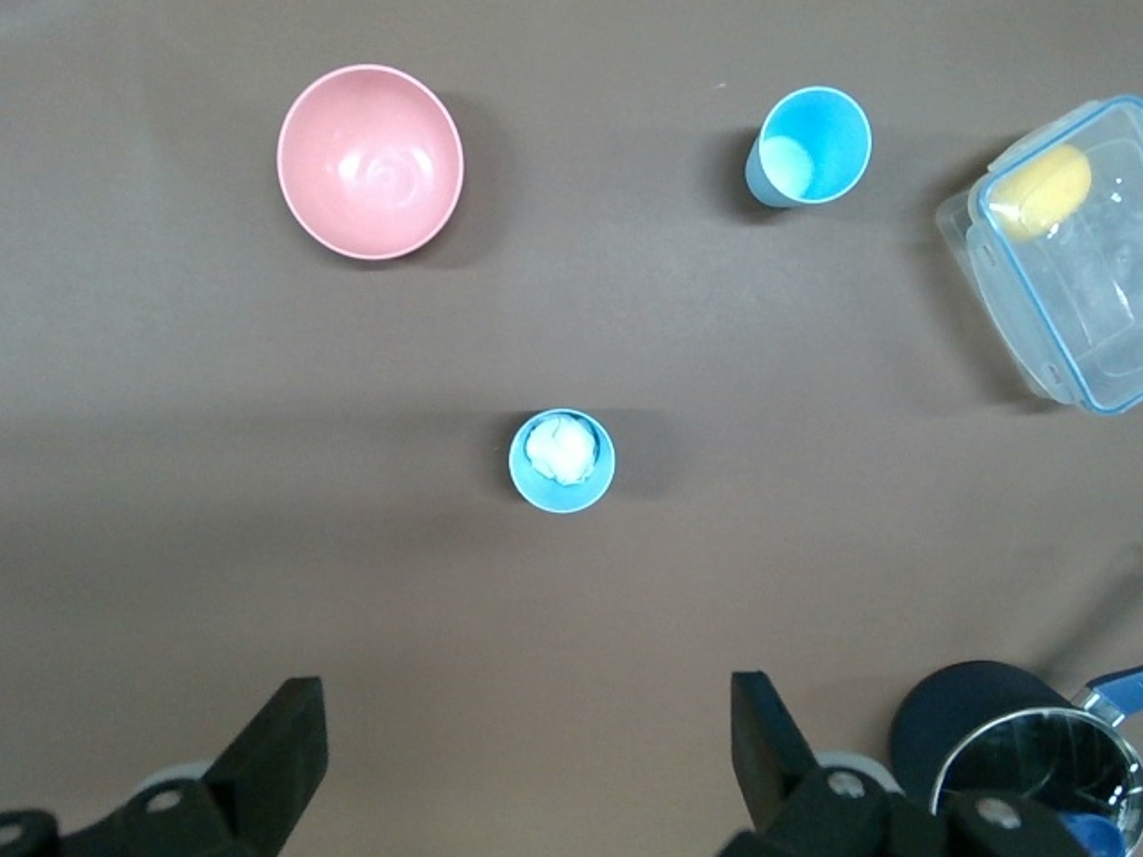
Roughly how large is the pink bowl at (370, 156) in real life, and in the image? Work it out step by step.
True size ≈ 13.5 cm
Edge pixels: (370, 65), (370, 257)
Size in the image = 257 - 65 = 192 px
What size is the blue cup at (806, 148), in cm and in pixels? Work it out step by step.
True size ≈ 8.3 cm
Edge pixels: (762, 126), (861, 176)
Size in the image = sqrt((861 - 762)^2 + (176 - 126)^2) = 111 px
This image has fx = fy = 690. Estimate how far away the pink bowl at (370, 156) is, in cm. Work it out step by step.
Depth = focal length * true size / size in the image = 690 * 13.5 / 192 = 48.5 cm
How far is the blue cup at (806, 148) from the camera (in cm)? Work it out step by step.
Depth = focal length * true size / size in the image = 690 * 8.3 / 111 = 51.6 cm
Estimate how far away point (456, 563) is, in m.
0.596
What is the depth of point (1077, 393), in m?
0.508
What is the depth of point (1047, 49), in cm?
53.3
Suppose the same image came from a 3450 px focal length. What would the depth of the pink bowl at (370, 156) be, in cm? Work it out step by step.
Depth = focal length * true size / size in the image = 3450 * 13.5 / 192 = 242.6 cm
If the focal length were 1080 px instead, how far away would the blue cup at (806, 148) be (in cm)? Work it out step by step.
Depth = focal length * true size / size in the image = 1080 * 8.3 / 111 = 80.8 cm
